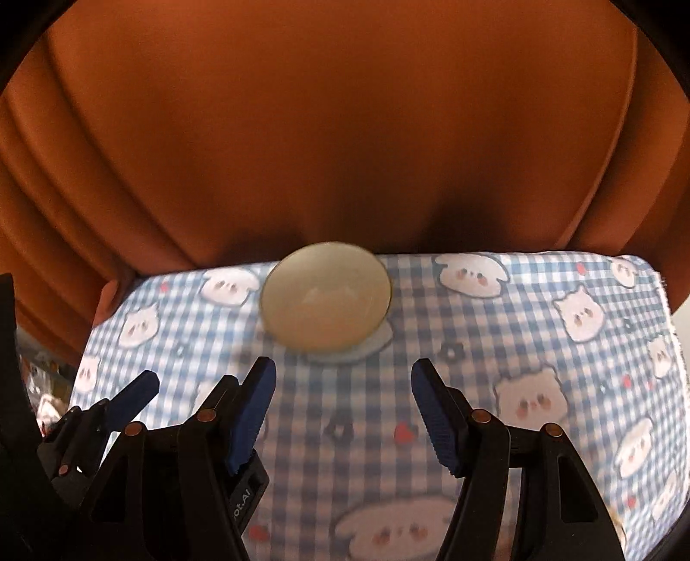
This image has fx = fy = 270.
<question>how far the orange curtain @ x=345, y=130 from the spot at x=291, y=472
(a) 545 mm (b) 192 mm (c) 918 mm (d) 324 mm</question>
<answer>d</answer>
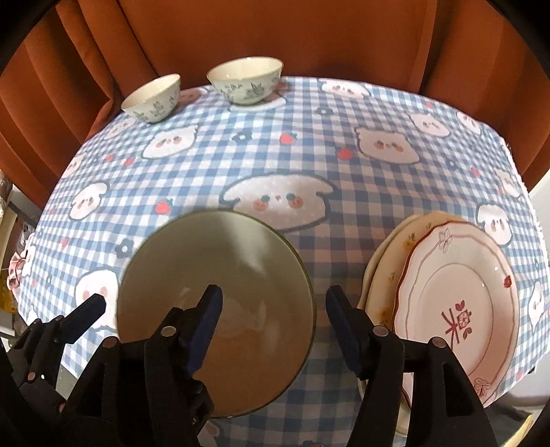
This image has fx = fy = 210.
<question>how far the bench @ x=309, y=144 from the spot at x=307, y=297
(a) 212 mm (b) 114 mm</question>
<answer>a</answer>
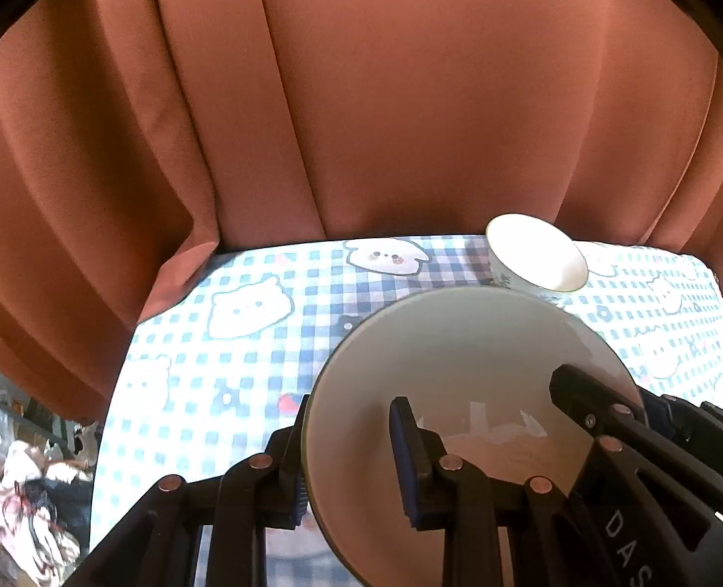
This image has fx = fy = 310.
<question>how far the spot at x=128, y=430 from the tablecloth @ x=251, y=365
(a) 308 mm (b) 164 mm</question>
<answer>b</answer>
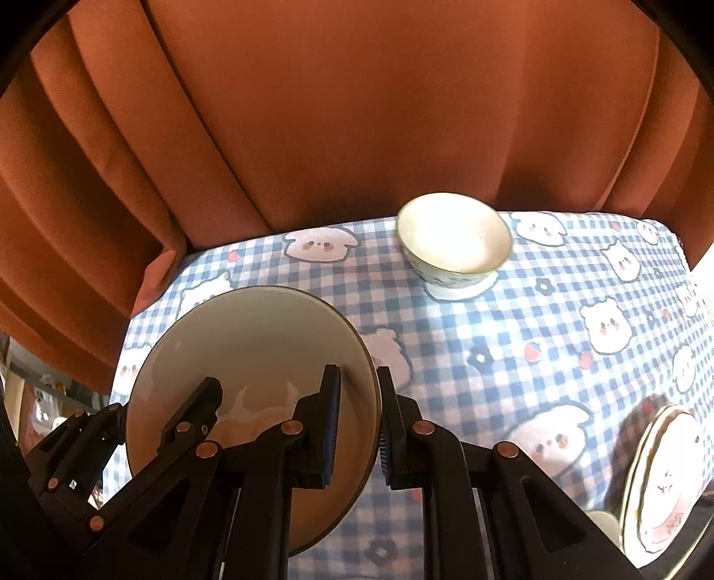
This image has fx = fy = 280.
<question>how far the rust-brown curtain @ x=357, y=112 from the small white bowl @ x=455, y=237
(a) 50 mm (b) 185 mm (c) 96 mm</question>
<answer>b</answer>
